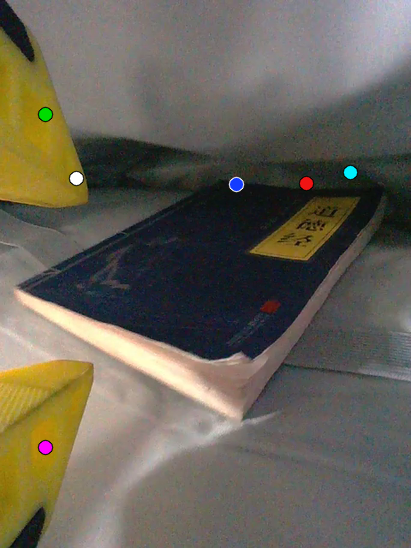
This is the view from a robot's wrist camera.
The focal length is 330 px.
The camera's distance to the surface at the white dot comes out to 3.2 inches.
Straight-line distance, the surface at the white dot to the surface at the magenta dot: 2.4 inches.
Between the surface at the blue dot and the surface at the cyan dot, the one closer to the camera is the surface at the cyan dot.
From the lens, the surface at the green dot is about 2.8 inches away.
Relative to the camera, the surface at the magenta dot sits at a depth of 2.8 inches.
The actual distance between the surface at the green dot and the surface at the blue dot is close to 6.3 inches.
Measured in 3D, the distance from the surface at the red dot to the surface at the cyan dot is 1.0 inches.
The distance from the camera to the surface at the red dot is 7.8 inches.
